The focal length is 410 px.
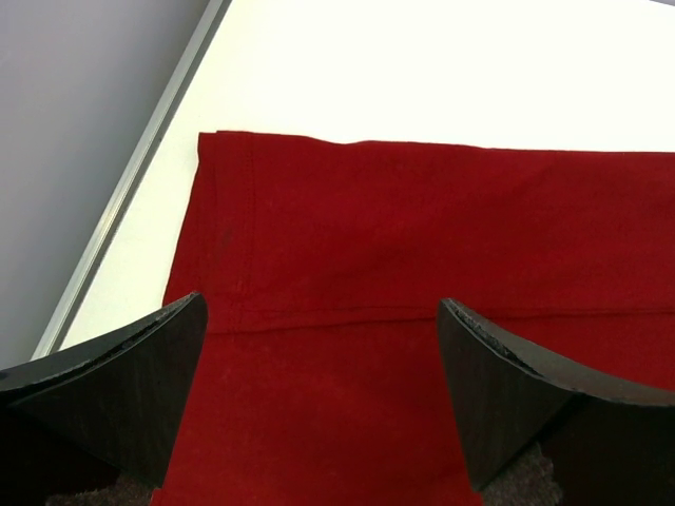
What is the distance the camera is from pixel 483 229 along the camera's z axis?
253 millimetres

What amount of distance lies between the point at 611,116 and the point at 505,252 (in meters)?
0.123

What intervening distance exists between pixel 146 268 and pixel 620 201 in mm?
304

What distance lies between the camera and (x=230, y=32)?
30.8cm

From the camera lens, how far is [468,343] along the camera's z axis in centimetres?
11.7

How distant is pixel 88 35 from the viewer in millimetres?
264

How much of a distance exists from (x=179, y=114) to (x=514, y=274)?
252 millimetres

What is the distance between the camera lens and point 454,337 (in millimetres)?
131

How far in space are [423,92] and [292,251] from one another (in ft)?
0.470

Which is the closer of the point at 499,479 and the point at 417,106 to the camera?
the point at 499,479

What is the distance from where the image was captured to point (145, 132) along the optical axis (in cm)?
31.0

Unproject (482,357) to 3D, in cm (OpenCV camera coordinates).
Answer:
(3.7, 2.6, 10.5)

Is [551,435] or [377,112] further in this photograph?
[377,112]

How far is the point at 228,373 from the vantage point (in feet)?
0.824

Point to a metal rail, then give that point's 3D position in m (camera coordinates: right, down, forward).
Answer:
(127, 190), at (-0.153, -0.048, 0.301)

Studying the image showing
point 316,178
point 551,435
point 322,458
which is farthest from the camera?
point 316,178

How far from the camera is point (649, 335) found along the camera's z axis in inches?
9.36

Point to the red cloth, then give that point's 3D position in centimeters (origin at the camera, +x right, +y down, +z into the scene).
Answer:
[422,232], at (5.3, -1.4, 25.5)

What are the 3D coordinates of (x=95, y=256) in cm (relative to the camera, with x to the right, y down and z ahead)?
(-17.2, 0.1, 29.2)
